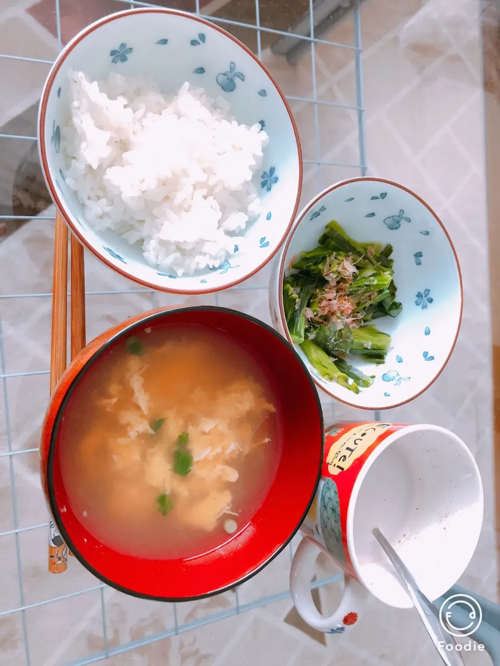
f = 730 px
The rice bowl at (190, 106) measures 4.7 inches across.
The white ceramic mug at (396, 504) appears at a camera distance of 12.9 inches.
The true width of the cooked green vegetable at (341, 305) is 2.2 inches.
